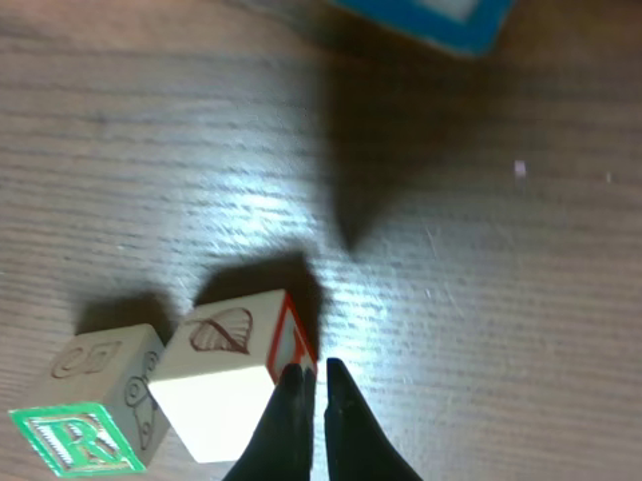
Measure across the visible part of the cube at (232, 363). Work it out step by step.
Real span ≈ 4.3 cm
Opposite edges: (176, 428), (289, 299)
Span in the image = √((289 − 176)² + (428 − 299)²) = 171 px
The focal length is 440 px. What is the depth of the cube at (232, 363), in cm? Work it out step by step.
Depth = focal length × real span ÷ span in the image = 440 × 4.3 ÷ 171 = 11.1 cm
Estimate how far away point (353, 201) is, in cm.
10.5
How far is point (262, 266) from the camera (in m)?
0.117
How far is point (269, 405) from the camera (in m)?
0.074
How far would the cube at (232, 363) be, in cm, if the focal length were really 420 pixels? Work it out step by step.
Depth = focal length × real span ÷ span in the image = 420 × 4.3 ÷ 171 = 10.6 cm
